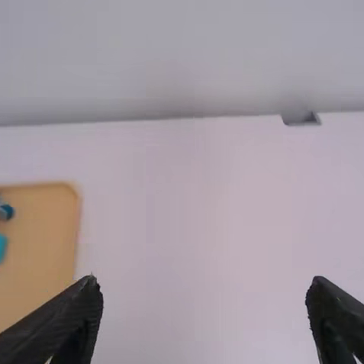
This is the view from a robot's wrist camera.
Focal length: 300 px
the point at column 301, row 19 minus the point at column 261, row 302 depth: 8.7 cm.
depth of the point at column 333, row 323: 7.4 cm.
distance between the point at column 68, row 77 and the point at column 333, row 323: 47.4 cm.
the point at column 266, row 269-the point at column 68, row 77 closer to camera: The point at column 266, row 269.
